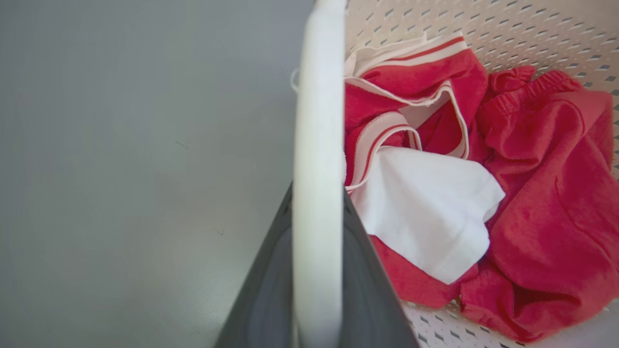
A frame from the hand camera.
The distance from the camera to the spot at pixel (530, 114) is 15.8 cm.
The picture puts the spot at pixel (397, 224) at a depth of 14.3 cm.
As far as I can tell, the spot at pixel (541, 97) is 15.8 cm from the camera.
